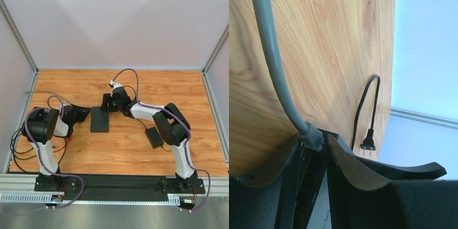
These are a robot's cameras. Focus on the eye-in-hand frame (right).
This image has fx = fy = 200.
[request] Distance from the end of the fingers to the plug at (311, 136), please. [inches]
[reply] approx 0.5 inches
